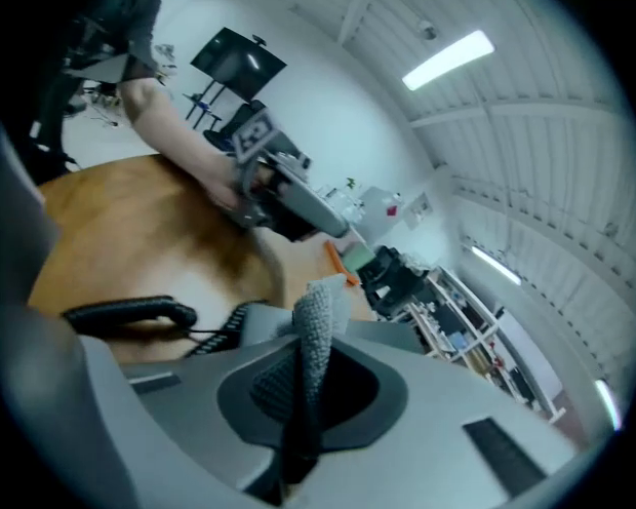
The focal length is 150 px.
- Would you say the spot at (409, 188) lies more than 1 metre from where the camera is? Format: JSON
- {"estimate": true}
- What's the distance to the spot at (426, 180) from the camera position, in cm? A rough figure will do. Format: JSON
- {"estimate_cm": 225}
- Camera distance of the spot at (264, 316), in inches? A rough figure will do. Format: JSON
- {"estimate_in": 4}
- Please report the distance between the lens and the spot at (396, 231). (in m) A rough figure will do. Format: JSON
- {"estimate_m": 2.67}
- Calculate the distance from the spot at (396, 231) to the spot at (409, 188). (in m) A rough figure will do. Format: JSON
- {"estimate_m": 0.80}
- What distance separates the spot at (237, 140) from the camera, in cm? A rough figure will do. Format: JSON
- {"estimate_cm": 16}
